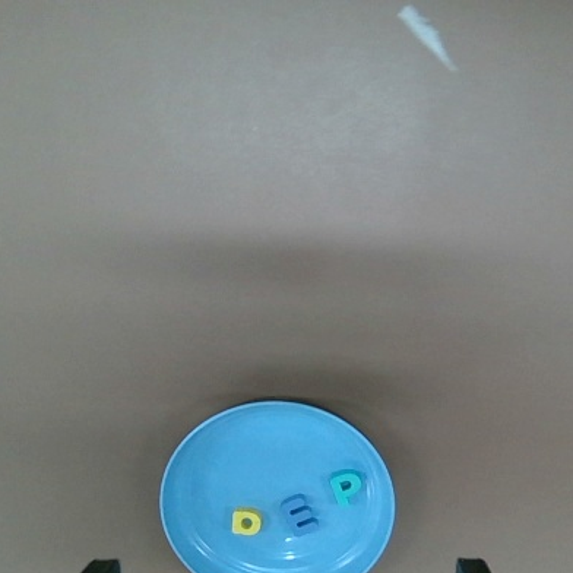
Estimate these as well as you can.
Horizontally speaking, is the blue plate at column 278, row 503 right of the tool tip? No
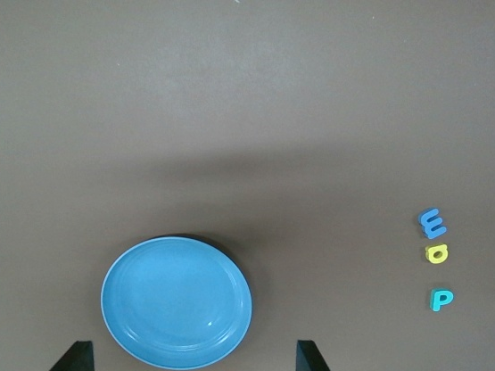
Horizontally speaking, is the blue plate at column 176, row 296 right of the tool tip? No
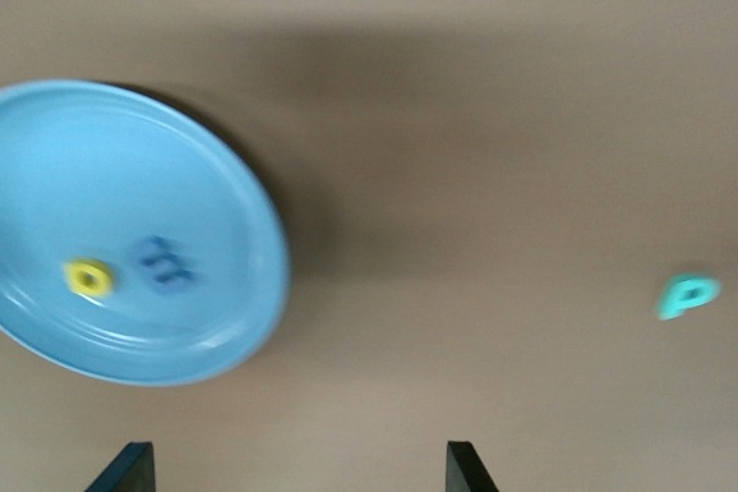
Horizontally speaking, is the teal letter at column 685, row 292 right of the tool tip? Yes
